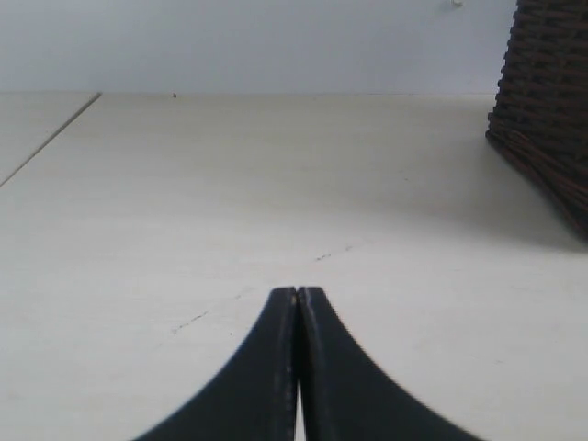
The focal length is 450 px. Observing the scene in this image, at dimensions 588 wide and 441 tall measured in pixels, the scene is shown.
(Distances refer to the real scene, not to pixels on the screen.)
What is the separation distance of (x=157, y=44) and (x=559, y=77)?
0.491 m

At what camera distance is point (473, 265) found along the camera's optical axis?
0.365 metres

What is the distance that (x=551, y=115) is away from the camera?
16.41 inches

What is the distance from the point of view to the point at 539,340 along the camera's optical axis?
305mm

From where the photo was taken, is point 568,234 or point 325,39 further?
point 325,39

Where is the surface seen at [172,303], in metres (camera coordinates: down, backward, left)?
(0.077, -0.339, 0.090)

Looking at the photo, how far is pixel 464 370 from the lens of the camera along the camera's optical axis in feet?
0.944

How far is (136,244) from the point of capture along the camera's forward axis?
395 mm

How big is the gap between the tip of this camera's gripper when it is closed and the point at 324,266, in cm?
25.0

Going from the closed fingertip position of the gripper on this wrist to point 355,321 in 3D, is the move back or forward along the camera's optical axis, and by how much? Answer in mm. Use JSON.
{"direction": "forward", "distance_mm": 202}

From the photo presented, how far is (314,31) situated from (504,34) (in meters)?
0.252

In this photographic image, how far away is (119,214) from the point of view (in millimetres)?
432

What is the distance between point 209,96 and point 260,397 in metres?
0.636

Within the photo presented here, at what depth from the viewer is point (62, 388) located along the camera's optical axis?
28.3 cm

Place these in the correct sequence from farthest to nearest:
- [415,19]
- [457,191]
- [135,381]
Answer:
1. [415,19]
2. [457,191]
3. [135,381]

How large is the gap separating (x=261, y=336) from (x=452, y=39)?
2.023 ft

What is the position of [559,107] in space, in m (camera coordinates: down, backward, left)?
(-0.083, -0.411, -0.241)

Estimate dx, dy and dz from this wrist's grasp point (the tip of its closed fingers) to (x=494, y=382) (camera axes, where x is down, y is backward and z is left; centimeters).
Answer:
(8.0, -16.1, -12.2)

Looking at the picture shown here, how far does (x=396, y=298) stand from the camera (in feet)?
1.110

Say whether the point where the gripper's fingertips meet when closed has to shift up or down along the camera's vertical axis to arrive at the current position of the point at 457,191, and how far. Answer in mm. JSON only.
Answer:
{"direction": "up", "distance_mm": 41}

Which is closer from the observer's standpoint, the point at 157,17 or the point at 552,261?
the point at 552,261

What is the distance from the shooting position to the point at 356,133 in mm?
558

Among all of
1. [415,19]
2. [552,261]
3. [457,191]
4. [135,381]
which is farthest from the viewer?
[415,19]

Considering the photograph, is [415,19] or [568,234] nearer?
[568,234]

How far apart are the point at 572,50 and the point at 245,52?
15.63 inches

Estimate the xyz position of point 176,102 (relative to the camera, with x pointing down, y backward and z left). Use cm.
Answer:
(-14.0, -65.0, 16.5)

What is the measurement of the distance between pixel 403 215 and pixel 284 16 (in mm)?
335
